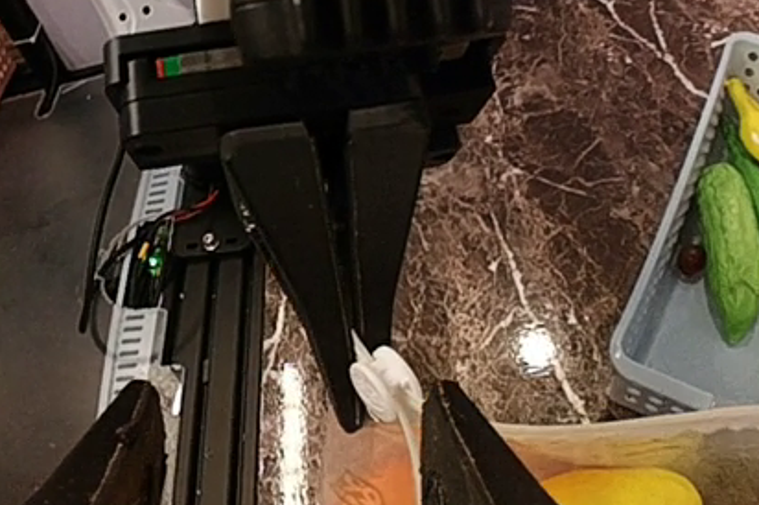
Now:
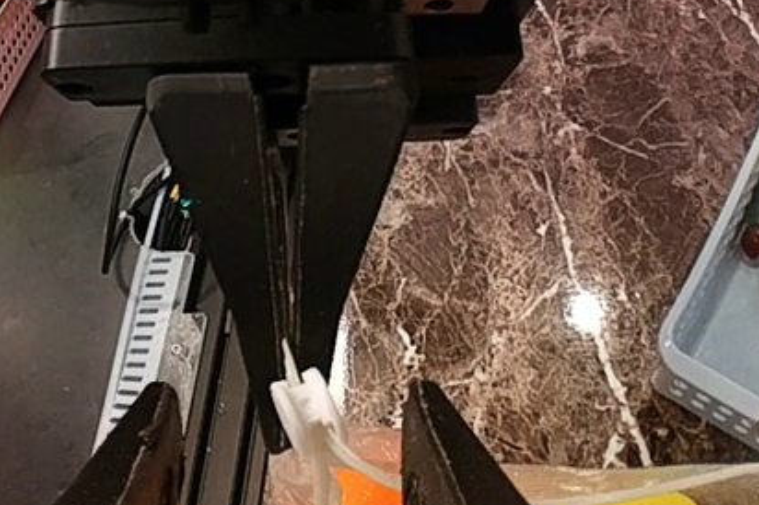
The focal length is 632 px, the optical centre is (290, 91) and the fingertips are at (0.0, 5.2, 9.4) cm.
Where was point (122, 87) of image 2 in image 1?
[193, 145]
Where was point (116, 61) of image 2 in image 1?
[193, 123]
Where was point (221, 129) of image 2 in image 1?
[287, 167]
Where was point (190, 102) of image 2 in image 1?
[259, 148]
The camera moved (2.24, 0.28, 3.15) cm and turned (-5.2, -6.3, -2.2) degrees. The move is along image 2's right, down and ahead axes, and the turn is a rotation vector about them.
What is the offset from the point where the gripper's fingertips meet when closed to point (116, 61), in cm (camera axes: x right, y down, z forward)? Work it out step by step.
Same point in image 1: (193, 123)
Lens distortion: small
Corrected for the turn = (193, 123) rotated by (5.2, 6.3, 2.2) degrees = (263, 63)
Disparity in x = 263 - 116 = 147 px
Pixels from centre = 263 - 290 = -27 px
Depth = (focal length × move right - pixels from centre × move ahead) / disparity = (632 × 2.24 - (-27) × 3.15) / 147 = (1415.68 - (-85.05)) / 147 = 1500.73 / 147 = 10.2 cm
Right of the camera = (x - centre x) × depth / focal length = (116 - 290) × 10.2 / 632 = -2.8 cm
Down from the camera = (y - centre y) × depth / focal length = (61 - 91) × 10.2 / 632 = -0.5 cm
Offset = (right, down, depth) - fingertips = (-2.8, -0.5, 10.2) - (0.0, 5.2, 9.4) = (-2.8, -5.7, 0.8) cm
Between the fingers? no
